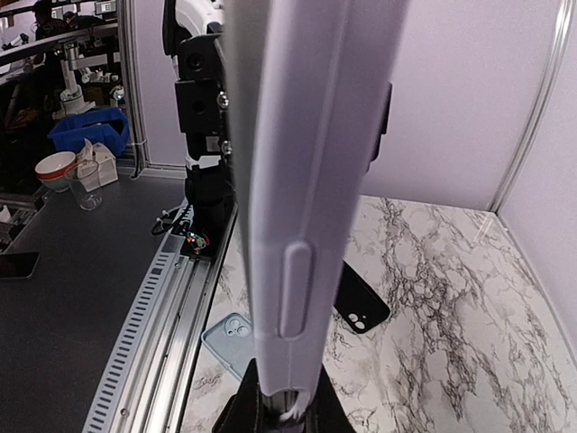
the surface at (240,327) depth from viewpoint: 45 centimeters
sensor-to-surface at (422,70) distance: 61 centimeters
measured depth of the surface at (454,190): 79 centimeters
